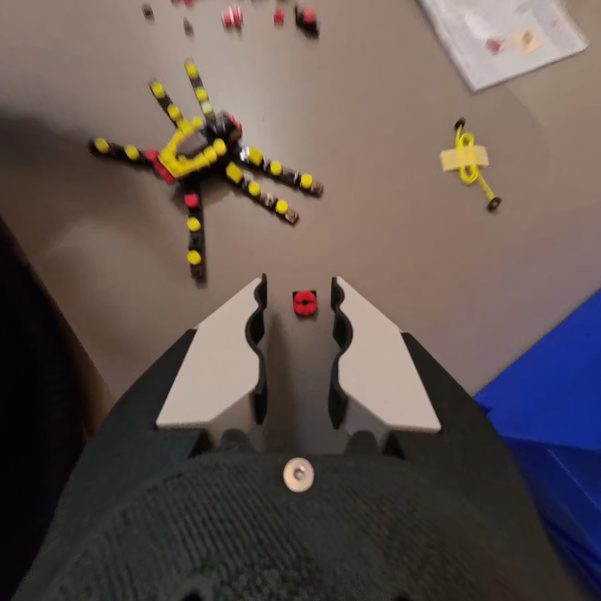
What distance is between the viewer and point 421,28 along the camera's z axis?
20.8 cm

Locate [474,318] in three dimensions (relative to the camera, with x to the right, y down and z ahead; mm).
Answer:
(118, 12, 171)

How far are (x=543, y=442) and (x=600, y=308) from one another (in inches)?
4.53

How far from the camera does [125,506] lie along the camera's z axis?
4.5 centimetres

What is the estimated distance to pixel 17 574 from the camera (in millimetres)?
152

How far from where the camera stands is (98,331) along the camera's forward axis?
0.17m

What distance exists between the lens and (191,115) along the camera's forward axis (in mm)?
196

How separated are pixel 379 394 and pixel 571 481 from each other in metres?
0.12

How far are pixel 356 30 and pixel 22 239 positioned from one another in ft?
1.00

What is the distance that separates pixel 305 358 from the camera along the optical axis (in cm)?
16.7

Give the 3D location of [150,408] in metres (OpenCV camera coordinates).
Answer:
(-0.039, 0.028, 0.066)

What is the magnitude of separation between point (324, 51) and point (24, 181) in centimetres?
25.2

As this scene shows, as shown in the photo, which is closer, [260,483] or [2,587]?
[260,483]

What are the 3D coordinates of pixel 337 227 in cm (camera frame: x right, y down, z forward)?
(2.7, -5.3, 18.2)

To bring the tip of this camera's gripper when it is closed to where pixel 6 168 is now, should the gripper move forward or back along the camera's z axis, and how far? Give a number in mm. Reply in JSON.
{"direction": "forward", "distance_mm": 36}

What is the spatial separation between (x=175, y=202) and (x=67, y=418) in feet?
0.53

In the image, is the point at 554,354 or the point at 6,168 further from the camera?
the point at 6,168

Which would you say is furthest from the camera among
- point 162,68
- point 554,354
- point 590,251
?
point 162,68

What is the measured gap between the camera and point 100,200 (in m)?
0.18

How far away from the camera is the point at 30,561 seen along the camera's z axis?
15.6 cm

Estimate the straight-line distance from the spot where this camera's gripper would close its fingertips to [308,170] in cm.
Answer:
9.0

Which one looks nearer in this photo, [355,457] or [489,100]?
[355,457]

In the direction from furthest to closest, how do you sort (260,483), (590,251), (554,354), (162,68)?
(162,68), (590,251), (554,354), (260,483)

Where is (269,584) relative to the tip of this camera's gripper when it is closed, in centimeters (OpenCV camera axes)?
(-0.5, 5.7, -11.5)

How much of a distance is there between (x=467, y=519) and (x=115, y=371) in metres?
0.19

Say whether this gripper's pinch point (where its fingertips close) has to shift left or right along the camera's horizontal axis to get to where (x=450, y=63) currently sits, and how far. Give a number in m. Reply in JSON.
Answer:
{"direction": "right", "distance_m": 0.121}

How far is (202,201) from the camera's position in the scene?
0.18 meters
